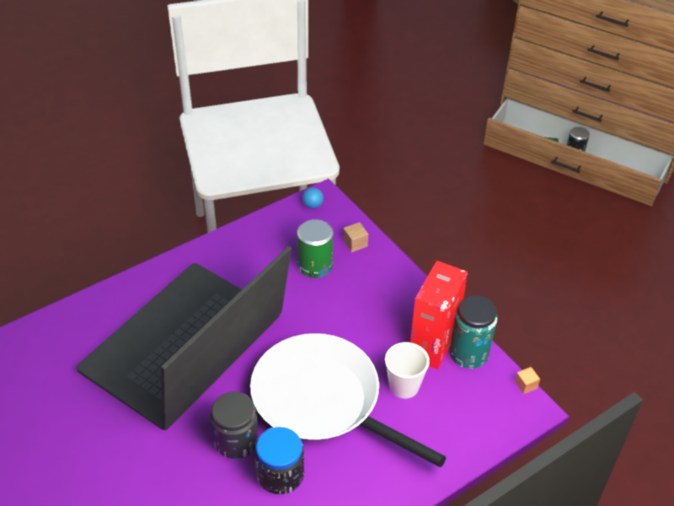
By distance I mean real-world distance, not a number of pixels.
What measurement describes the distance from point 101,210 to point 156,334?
1.62m

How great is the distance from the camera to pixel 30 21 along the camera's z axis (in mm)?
4231

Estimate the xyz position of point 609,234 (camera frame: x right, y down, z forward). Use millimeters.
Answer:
(969, -67, 3377)

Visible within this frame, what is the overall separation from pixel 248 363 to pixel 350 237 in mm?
373

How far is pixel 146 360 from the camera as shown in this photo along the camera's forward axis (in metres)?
1.85

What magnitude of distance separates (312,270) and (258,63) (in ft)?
3.96

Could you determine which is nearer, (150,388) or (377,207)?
(150,388)

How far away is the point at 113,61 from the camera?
13.247ft

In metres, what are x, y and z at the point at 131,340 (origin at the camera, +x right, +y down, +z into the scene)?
(-0.409, 0.173, 1.888)

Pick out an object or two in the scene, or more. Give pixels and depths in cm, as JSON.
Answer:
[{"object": "box", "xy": [437, 311], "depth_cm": 174.8}, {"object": "jar", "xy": [234, 425], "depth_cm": 164.8}]

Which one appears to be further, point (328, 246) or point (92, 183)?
point (92, 183)

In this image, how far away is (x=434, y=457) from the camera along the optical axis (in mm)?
1648

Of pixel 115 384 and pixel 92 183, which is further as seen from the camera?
pixel 92 183

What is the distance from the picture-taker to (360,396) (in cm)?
181.4

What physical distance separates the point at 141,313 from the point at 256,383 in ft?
1.01

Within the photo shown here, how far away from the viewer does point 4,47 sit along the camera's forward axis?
409.1 cm

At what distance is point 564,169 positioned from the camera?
3.56 metres

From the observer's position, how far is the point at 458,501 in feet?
8.68
